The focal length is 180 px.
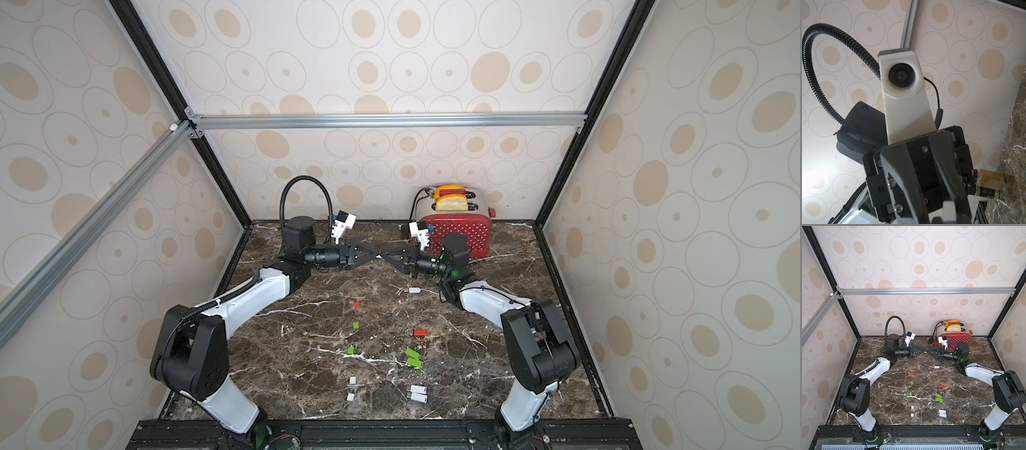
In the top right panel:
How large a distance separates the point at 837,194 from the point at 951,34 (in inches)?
28.08

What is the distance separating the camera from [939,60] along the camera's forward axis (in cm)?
66.6

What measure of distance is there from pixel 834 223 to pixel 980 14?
688 mm

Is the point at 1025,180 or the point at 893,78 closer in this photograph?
the point at 893,78

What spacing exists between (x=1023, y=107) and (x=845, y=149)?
1.651 ft

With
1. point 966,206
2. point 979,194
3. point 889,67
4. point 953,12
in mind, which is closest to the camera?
point 966,206

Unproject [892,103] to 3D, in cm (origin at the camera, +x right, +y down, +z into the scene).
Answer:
(-1.7, -0.6, 16.7)

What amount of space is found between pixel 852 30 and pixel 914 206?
685 mm

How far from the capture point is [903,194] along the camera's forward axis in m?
0.157

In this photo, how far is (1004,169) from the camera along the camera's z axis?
0.560 m

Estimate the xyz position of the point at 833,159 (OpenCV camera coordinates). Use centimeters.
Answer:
(-29.1, 16.8, 76.2)

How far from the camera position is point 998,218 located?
528mm

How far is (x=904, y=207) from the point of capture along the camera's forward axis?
15.1 centimetres

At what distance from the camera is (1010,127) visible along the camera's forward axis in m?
0.580

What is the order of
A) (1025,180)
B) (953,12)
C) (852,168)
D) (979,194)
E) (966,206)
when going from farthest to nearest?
1. (852,168)
2. (953,12)
3. (979,194)
4. (1025,180)
5. (966,206)

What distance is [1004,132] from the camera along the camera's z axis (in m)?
0.670

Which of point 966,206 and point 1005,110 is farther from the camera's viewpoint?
point 1005,110

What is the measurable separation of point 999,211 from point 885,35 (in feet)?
2.185

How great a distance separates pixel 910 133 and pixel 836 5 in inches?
25.91

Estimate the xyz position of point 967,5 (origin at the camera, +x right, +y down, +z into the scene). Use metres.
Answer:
(0.191, -0.344, 0.630)

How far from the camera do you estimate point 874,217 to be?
302 millimetres

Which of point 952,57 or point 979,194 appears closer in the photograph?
point 979,194

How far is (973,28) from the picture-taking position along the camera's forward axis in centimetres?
63.7
